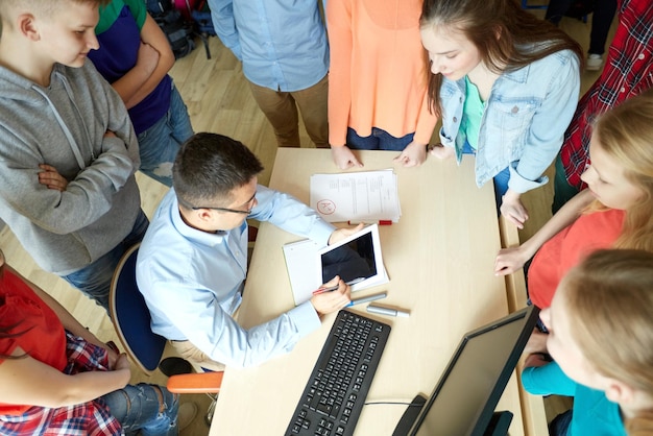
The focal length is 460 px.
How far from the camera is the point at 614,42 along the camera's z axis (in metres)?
1.43

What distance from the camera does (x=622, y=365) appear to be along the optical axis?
0.72 m

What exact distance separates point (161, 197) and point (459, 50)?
206cm

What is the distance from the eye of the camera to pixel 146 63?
5.42 ft

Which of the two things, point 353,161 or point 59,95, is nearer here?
point 59,95

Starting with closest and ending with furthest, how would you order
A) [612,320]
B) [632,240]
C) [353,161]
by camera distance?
[612,320] → [632,240] → [353,161]

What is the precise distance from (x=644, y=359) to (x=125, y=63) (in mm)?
1680

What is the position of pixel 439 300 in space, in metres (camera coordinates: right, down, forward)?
(0.33, 0.24, 1.35)

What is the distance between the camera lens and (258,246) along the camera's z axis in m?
1.52

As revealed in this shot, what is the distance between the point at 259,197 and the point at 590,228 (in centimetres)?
96

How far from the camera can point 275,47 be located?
1.89 meters

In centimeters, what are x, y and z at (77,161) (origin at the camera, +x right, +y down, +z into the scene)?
(-74, -17, 138)

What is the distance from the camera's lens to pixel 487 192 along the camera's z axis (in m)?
1.58

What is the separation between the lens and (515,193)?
1.51 m

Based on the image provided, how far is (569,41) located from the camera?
4.00 feet

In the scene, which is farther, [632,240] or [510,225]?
[510,225]

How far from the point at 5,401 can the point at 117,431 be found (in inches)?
16.3

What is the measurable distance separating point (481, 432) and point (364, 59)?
113 cm

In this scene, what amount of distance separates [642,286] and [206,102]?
3042 mm

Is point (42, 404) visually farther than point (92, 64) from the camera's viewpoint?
No

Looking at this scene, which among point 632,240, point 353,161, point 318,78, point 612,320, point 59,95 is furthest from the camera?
point 318,78

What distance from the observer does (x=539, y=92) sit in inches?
50.3

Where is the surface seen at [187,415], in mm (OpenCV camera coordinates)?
(-598, 849, 1984)
